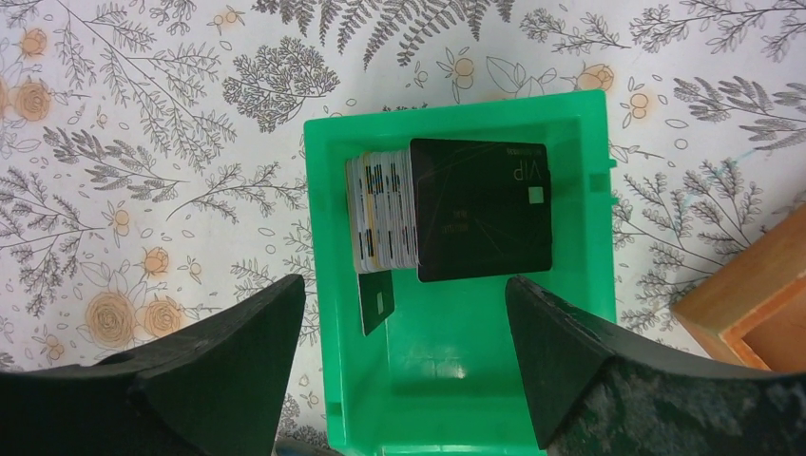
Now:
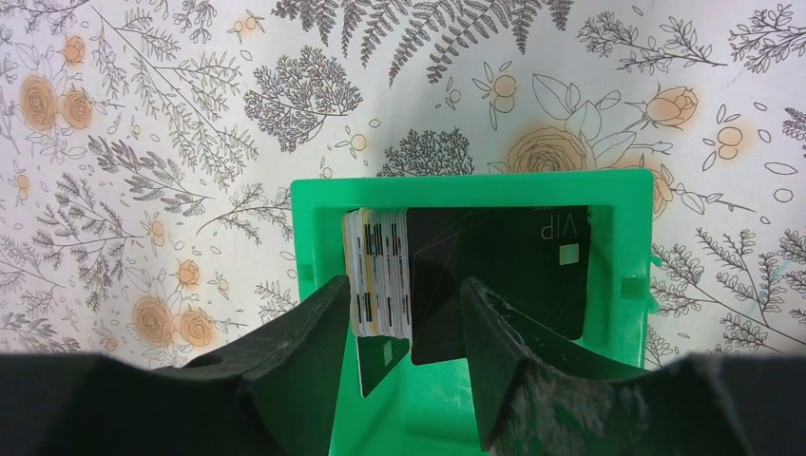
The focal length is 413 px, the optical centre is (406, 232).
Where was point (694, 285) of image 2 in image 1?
[627, 221]
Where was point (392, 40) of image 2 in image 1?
[365, 31]
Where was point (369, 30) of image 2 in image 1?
[344, 23]
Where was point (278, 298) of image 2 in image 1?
[256, 276]
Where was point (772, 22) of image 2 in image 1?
[656, 16]
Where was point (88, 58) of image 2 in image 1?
[50, 50]
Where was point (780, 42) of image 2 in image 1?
[664, 31]
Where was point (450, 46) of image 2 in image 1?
[416, 35]
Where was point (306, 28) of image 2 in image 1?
[285, 21]
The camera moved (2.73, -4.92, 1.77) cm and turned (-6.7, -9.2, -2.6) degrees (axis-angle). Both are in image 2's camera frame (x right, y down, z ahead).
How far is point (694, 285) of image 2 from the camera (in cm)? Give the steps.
Match in image 1: (627, 221)
Lens distortion: small
Without the rotation = (627, 221) rotated by (6.7, 9.2, 2.6) degrees = (725, 181)
Shift in y = 181 - 285 = -104 px
Pixels from centre = 181 - 232 = -51 px
Depth = (focal length * move down - pixels from centre * move ahead) / shift = (413 * (-4.92) - (-51) * 1.77) / (-104) = (-2031.96 - (-90.27)) / (-104) = -1941.69 / (-104) = 18.7 cm
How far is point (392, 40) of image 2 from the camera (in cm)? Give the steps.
Match in image 1: (365, 31)
Lens distortion: small
Without the rotation = (365, 31) rotated by (6.7, 9.2, 2.6) degrees = (442, -33)
Shift in y = -33 - 40 = -73 px
Pixels from centre = -33 - 232 = -265 px
Depth = (focal length * move down - pixels from centre * move ahead) / shift = (413 * (-4.92) - (-265) * 1.77) / (-73) = (-2031.96 - (-469.05)) / (-73) = -1562.91 / (-73) = 21.4 cm
